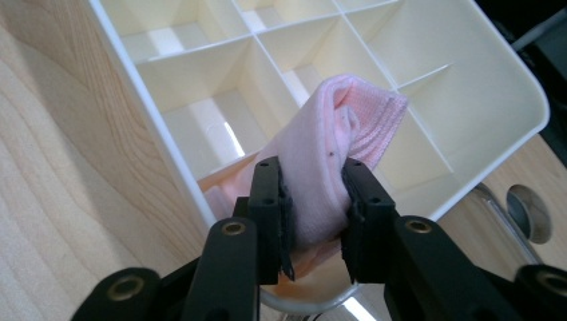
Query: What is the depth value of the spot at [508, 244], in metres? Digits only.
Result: 0.217
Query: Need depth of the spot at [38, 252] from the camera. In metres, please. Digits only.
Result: 0.129
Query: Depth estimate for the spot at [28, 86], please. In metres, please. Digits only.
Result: 0.152
